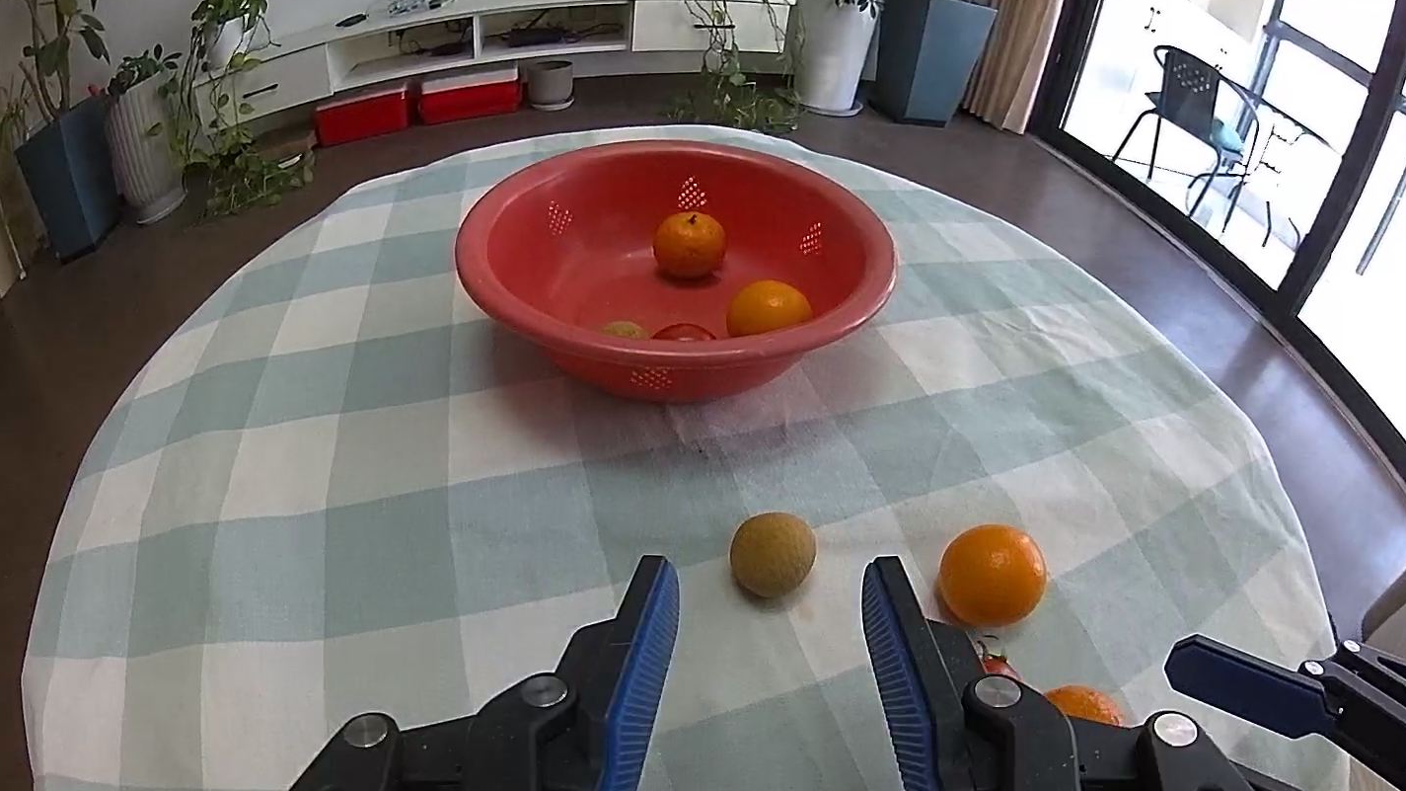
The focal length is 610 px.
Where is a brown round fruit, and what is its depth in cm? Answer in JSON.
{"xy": [774, 554], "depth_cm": 18.9}
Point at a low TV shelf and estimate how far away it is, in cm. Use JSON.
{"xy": [512, 34], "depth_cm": 162.0}
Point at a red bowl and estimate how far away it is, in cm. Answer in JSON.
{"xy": [552, 320], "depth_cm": 19.9}
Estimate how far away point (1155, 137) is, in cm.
210.6
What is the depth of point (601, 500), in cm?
21.7
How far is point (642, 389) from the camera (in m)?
0.232
